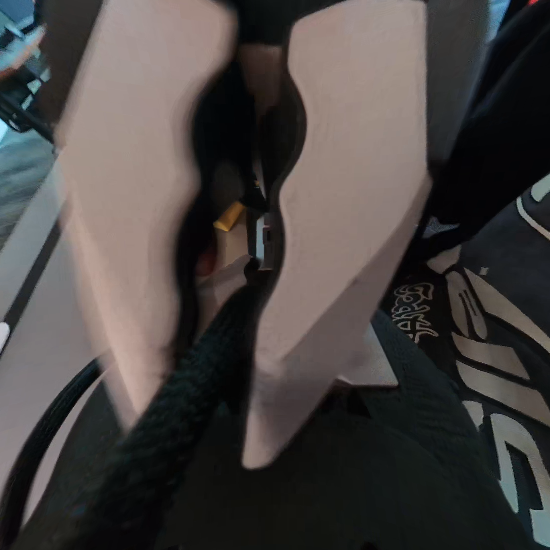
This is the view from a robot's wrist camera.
When the point at (7,207) and the point at (73,412) are compared by distance to the camera, the closer is the point at (73,412).
Between the point at (17,394) and the point at (25,54), the one closer to the camera is the point at (17,394).
The point at (7,207) lies at a distance from the point at (73,412) of about 146.1 inches.
